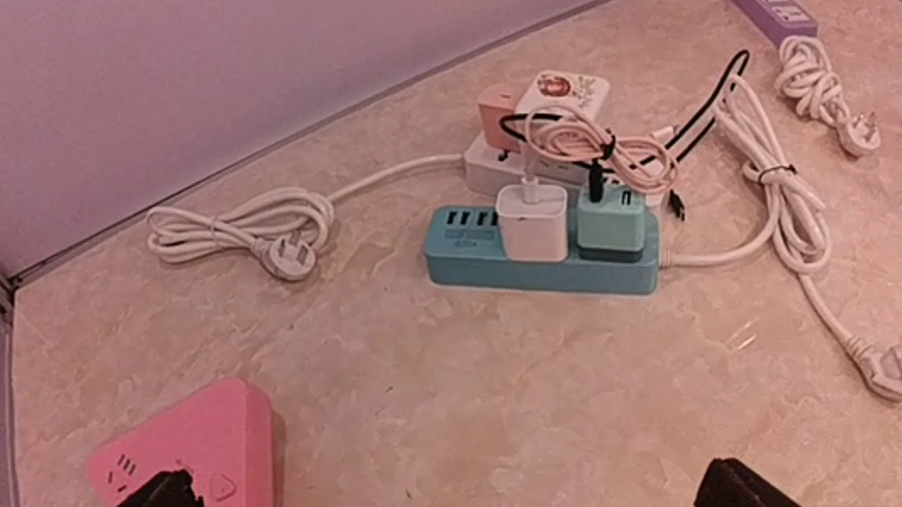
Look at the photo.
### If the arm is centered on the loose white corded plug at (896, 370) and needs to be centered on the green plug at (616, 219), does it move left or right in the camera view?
left

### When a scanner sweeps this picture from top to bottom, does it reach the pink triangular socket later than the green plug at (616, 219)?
yes

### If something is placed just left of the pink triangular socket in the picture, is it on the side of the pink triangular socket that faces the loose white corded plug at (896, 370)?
no

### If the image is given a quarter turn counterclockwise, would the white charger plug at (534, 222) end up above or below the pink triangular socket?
above

